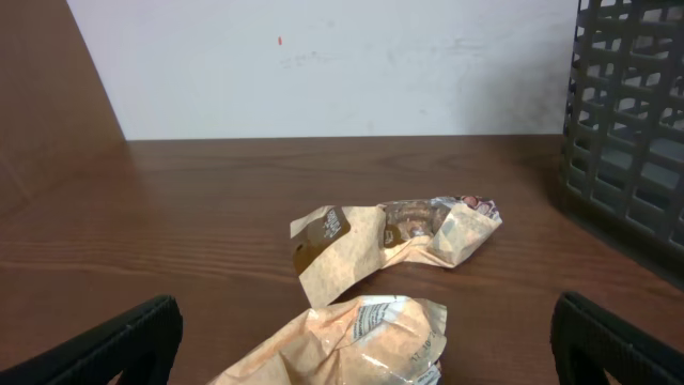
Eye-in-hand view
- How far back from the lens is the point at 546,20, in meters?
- 0.493 m
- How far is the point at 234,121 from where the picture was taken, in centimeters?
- 64.5 cm
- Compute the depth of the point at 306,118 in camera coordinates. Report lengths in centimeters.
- 62.1 cm
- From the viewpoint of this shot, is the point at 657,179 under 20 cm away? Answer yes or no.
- no
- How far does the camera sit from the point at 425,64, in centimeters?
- 54.6 cm
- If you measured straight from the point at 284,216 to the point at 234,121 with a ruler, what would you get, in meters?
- 0.302 m
